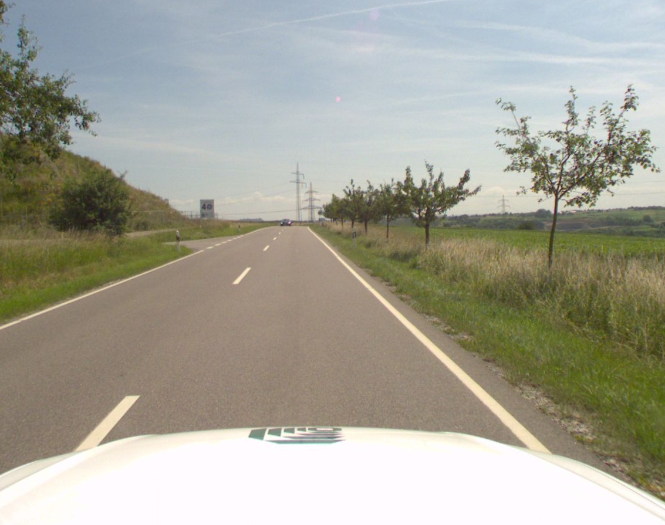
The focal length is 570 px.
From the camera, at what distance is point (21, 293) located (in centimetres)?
1218

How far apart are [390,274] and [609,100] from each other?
6.10 m

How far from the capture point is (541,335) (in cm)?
722

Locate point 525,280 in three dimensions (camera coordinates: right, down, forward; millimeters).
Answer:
(3792, 313, 11810)

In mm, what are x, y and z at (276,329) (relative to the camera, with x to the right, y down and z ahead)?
(-781, 879, 7732)

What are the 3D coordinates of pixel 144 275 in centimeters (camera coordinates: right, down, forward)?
(-528, 36, 1552)

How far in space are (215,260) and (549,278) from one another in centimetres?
1223

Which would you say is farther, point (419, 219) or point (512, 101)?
point (419, 219)

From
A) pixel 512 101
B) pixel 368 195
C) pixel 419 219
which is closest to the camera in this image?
pixel 512 101

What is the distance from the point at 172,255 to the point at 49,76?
31.7ft

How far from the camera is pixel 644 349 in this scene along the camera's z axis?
23.9 ft

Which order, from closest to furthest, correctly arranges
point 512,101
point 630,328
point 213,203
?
point 630,328, point 512,101, point 213,203

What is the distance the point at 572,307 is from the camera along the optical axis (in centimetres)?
986

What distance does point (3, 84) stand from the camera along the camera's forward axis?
11.9 metres

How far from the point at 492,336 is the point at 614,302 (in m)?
2.63

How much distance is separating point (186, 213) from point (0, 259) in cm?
5873

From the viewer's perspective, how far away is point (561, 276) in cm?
1073

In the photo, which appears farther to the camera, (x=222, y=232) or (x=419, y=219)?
(x=222, y=232)

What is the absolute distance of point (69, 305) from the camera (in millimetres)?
10271

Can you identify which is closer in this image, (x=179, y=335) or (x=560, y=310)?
(x=179, y=335)

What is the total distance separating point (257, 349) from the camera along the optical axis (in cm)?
661

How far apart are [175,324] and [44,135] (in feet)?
21.8

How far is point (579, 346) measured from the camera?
23.1 feet
